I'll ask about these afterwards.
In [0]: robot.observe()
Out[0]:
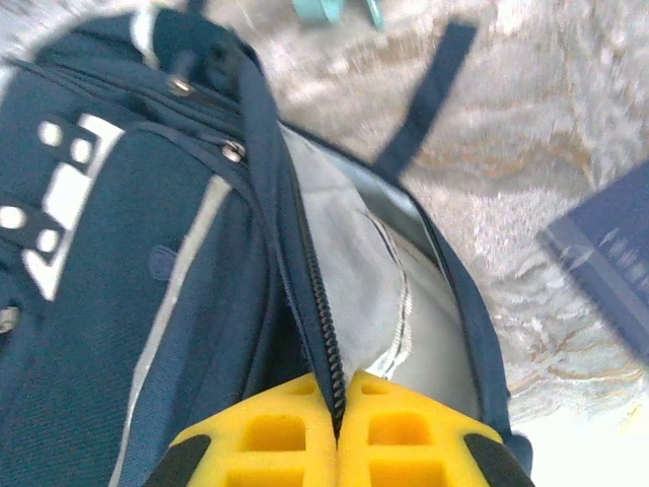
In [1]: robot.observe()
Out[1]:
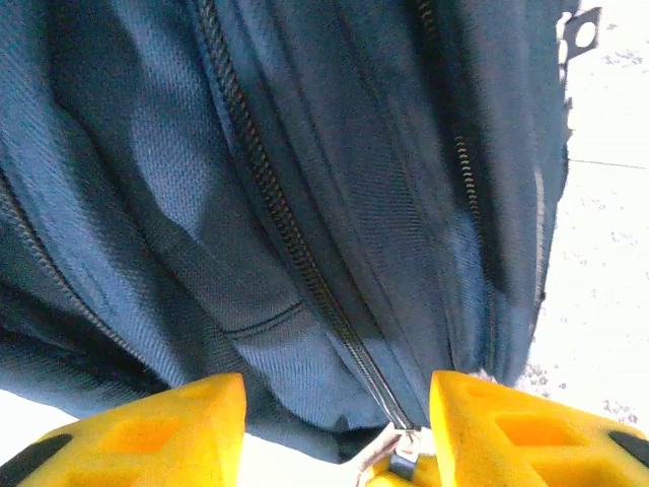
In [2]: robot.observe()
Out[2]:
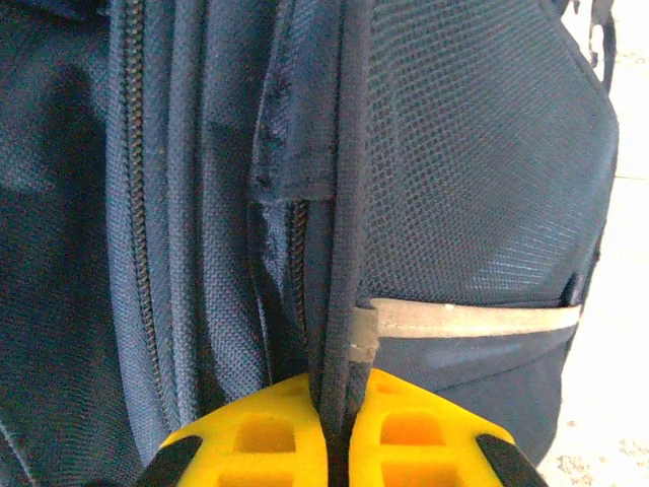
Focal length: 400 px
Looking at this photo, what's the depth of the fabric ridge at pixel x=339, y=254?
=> It's about 69 millimeters away.
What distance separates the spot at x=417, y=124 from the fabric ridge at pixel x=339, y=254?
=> Roughly 37 millimeters in a straight line.
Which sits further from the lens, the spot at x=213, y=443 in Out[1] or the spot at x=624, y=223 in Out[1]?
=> The spot at x=624, y=223 in Out[1] is more distant.
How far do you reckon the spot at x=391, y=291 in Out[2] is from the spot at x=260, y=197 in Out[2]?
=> roughly 36 millimeters
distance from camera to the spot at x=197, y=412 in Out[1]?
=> 71 millimeters, roughly.
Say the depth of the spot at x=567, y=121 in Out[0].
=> It's 280 millimeters away.
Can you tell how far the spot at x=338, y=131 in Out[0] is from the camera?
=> Depth: 310 millimeters.
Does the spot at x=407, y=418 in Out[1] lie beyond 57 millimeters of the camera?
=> yes
